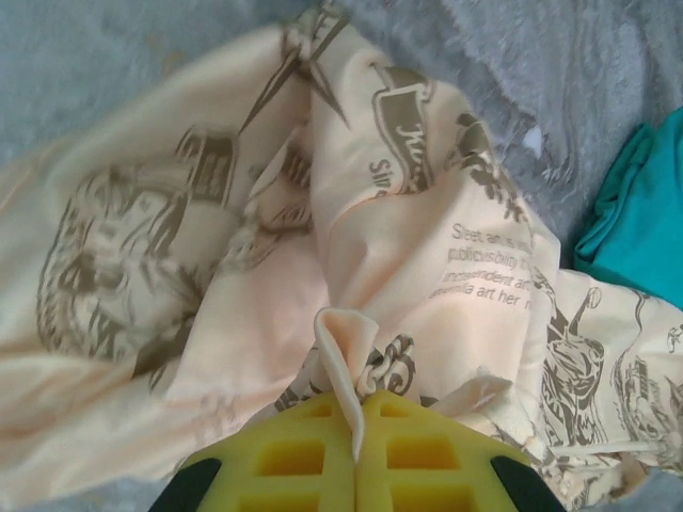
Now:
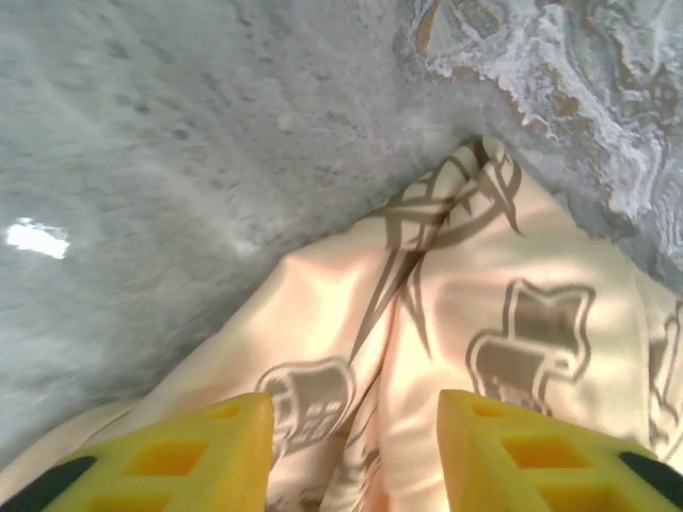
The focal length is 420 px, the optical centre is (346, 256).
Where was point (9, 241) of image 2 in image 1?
out of view
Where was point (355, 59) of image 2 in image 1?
out of view
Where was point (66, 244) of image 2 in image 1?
out of view
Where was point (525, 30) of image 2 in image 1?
out of view
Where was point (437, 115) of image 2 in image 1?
out of view
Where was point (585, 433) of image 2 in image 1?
on the gripper
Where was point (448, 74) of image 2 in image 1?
out of view
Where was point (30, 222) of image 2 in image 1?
out of view
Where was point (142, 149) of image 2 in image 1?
out of view
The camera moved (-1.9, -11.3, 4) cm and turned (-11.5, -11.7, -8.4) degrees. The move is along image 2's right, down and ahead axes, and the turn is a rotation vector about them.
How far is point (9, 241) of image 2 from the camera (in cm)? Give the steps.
Match in image 1: out of view, so can't triangulate
Depth ≈ 8.3 cm
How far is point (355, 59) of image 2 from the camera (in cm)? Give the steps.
Match in image 1: out of view, so can't triangulate
Depth ≈ 8.8 cm
